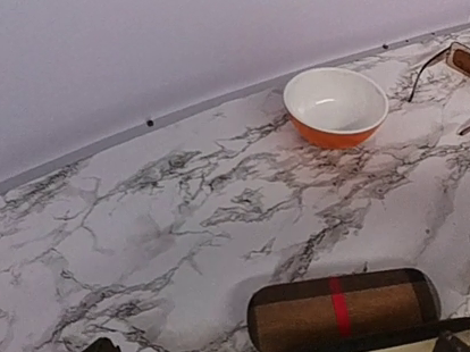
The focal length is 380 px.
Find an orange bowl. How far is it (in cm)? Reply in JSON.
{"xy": [336, 106], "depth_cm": 45.9}
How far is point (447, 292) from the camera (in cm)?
31.8
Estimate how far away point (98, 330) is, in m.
0.29
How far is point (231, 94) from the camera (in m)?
0.52
